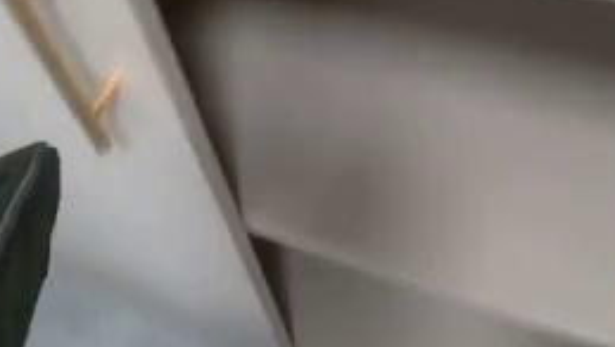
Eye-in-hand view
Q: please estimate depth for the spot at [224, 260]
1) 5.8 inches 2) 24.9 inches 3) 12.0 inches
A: 2
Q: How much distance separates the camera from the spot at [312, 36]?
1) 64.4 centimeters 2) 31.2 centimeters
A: 1
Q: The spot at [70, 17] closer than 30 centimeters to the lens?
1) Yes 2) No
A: 2
